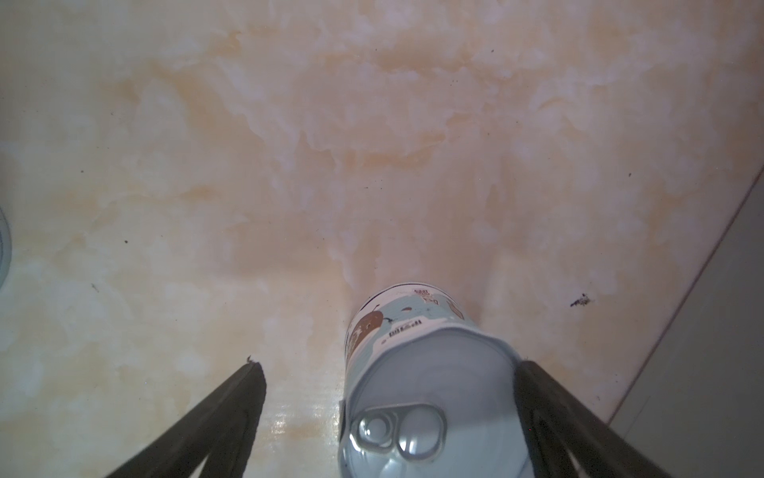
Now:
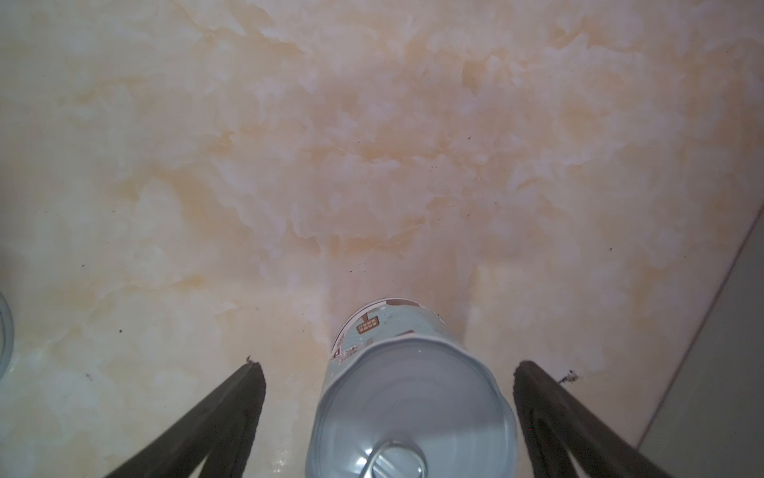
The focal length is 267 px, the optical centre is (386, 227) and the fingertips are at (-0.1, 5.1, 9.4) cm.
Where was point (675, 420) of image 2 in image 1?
[681, 340]
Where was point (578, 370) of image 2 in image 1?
[590, 293]
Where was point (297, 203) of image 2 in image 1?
[311, 113]
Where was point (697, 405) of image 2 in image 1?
[704, 325]
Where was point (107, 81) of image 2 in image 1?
out of view
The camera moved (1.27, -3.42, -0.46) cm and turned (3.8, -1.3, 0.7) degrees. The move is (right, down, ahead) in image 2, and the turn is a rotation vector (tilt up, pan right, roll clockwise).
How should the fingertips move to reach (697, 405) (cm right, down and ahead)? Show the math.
Match in image 1: (704, 325)
Lens distortion: small
Corrected for the turn = (704, 325) rotated by (-3.8, 1.3, -0.7) degrees = (730, 345)
Shift in y = 345 − 405 = -60 px
Pixels from centre = 345 − 227 = 118 px
Depth = (focal length × move down − pixels from centre × move ahead) / shift = (267 × (-3.42) − 118 × (-0.46)) / (-60) = (-913.14 − (-54.28)) / (-60) = -858.86 / (-60) = 14.3 cm
Right of the camera ≈ 16.7 cm
Down from the camera ≈ 9.0 cm
Offset = (right, down, depth) − fingertips = (16.7, 9.0, 14.3) − (-0.1, 5.1, 9.4) = (16.8, 3.9, 4.9) cm
Between the fingers? no
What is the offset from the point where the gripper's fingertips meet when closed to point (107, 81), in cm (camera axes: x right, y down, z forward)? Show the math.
Match in image 1: out of view, so can't triangulate
Estimated depth ≈ 14.5 cm
Right of the camera ≈ -15.2 cm
Down from the camera ≈ -7.4 cm
Offset = (right, down, depth) − fingertips = (-15.2, -7.4, 14.5) − (-0.1, 5.1, 9.4) = (-15.1, -12.5, 5.1) cm
Between the fingers? no
